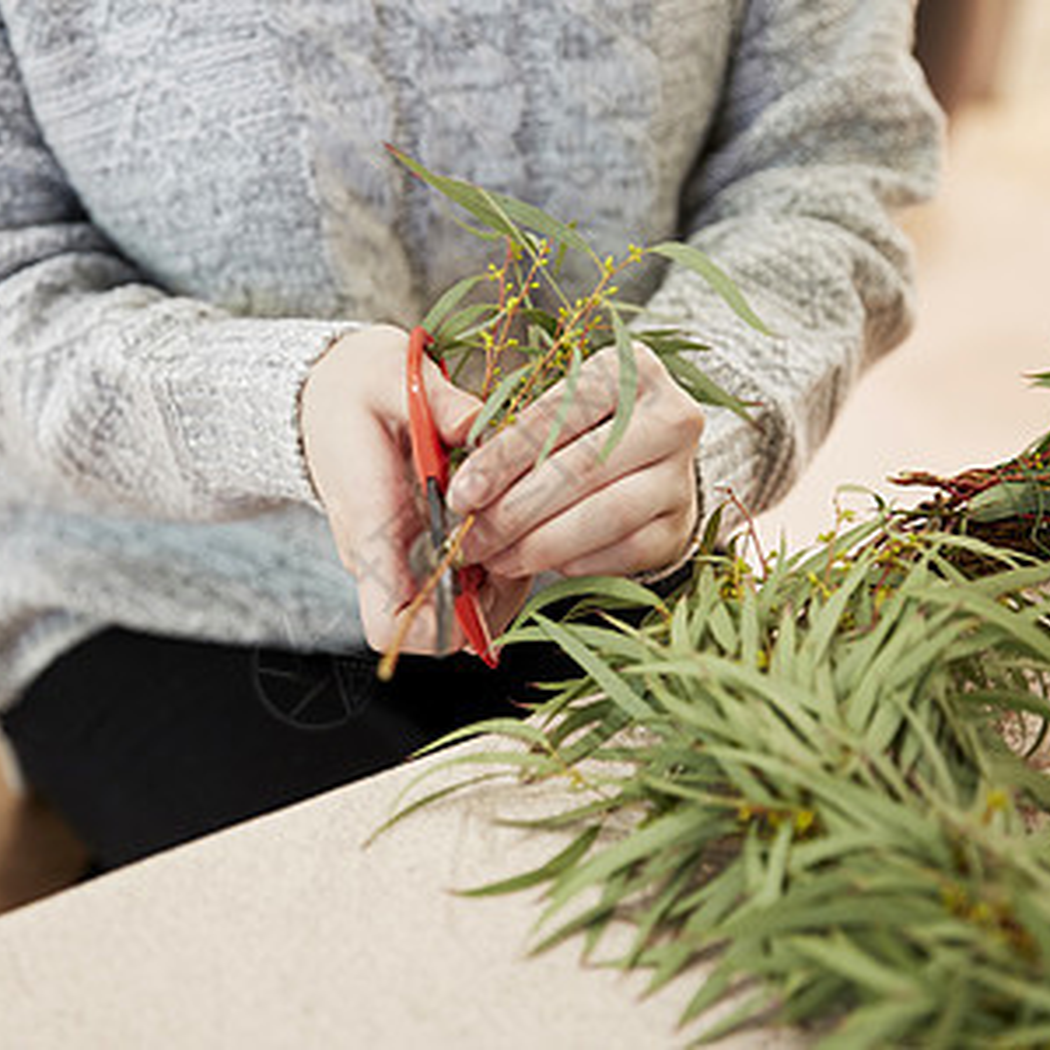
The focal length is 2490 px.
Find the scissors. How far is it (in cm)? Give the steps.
Position in the image: (435, 516)
Endpoints: (411, 334), (488, 666)
Span in the image = √((488 - 411)² + (666 - 334)²) = 341 px
Real span ≈ 13.5 cm
Distance from the camera = focal length × real span / span in the image = 2490 × 13.5 / 341 = 98.6 cm
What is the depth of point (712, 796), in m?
0.874
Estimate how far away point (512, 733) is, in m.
0.936
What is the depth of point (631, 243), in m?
1.263
